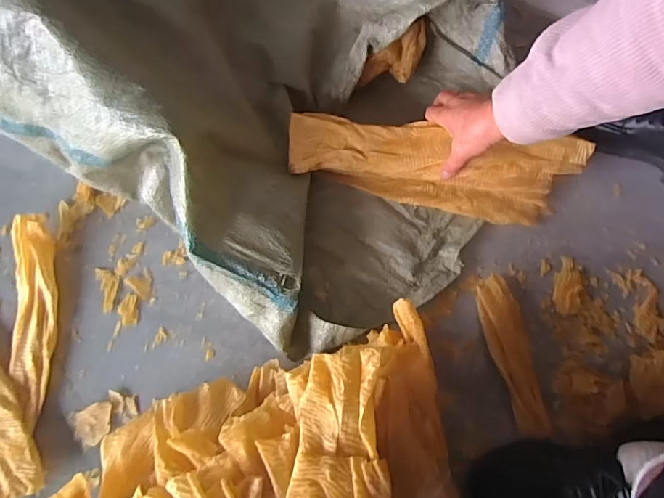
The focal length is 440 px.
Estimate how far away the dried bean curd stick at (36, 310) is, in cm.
52.2
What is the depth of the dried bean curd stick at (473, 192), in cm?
56.2
